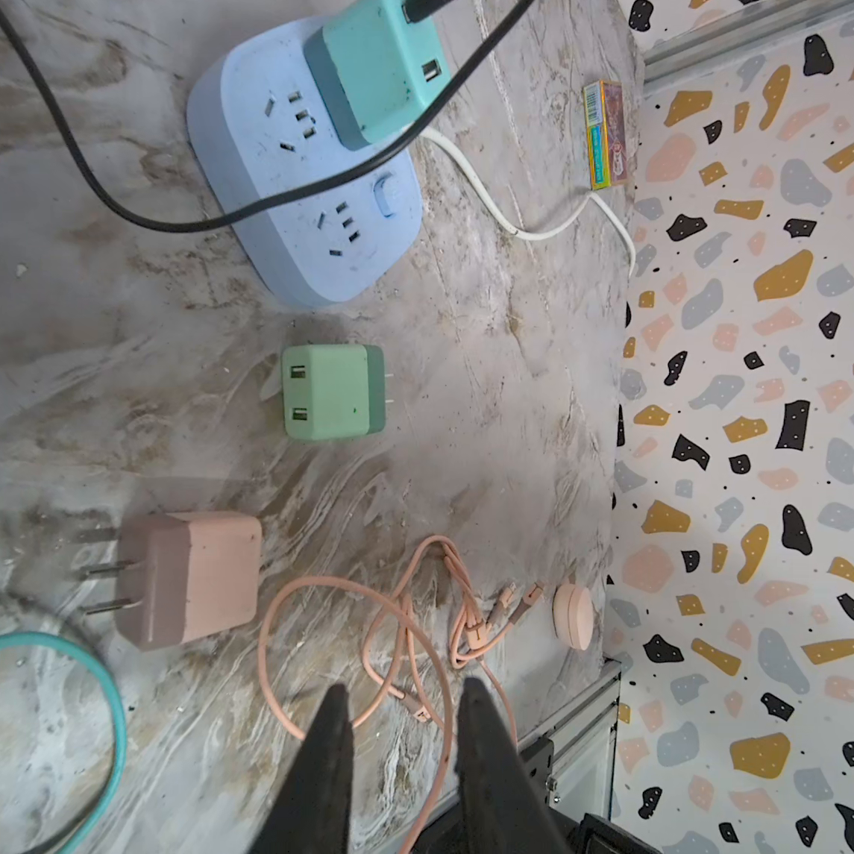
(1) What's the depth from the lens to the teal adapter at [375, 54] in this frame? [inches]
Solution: Estimated at 7.3 inches.
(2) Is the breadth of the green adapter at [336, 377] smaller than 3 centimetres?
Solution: no
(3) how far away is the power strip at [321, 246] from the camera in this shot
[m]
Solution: About 0.212 metres.
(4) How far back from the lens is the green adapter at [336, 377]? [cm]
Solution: 22.6 centimetres or so.
